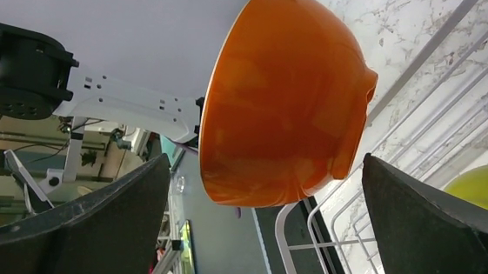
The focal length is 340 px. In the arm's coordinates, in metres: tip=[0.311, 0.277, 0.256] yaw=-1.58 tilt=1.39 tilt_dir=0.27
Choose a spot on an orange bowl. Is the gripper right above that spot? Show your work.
Orange bowl: at (290, 94)
Going straight down, the gripper lands at: (468, 193)
Error right in the picture: about 0.030 m (as if seen from straight overhead; perspective puts the point's pixel left of the landing spot)
Error up in the picture: about 0.019 m
Picture right, in the arm's axes = (cos(yaw), sin(yaw)) = (cos(-1.58), sin(-1.58)) = (-0.009, -1.000)
Picture up, in the arm's axes = (-sin(yaw), cos(yaw)) = (1.000, -0.009)
Move = error right * picture right + error up * picture up = 0.030 * (-0.009, -1.000) + 0.019 * (1.000, -0.009) = (0.019, -0.030) m
Goal = tip + move = (0.311, 0.277) + (0.019, -0.030) = (0.330, 0.247) m
Distance to move = sqrt(0.019^2 + (-0.030)^2) = 0.036 m
Lined up (within 0.02 m)? 0.036 >= 0.02, so no
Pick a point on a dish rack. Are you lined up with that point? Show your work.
Dish rack: at (481, 113)
Going straight down, the gripper lands at: (468, 193)
Error right in the picture: about -0.010 m (as if seen from straight overhead; perspective puts the point's pixel right of the landing spot)
Error up in the picture: about 0.080 m
Picture right, in the arm's axes = (cos(yaw), sin(yaw)) = (cos(-1.58), sin(-1.58)) = (-0.009, -1.000)
Picture up, in the arm's axes = (-sin(yaw), cos(yaw)) = (1.000, -0.009)
Move = error right * picture right + error up * picture up = -0.010 * (-0.009, -1.000) + 0.080 * (1.000, -0.009) = (0.080, 0.009) m
Goal = tip + move = (0.311, 0.277) + (0.080, 0.009) = (0.391, 0.286) m
Distance to move = sqrt(0.080^2 + 0.009^2) = 0.081 m
Lined up (within 0.02 m)? 0.081 >= 0.02, so no
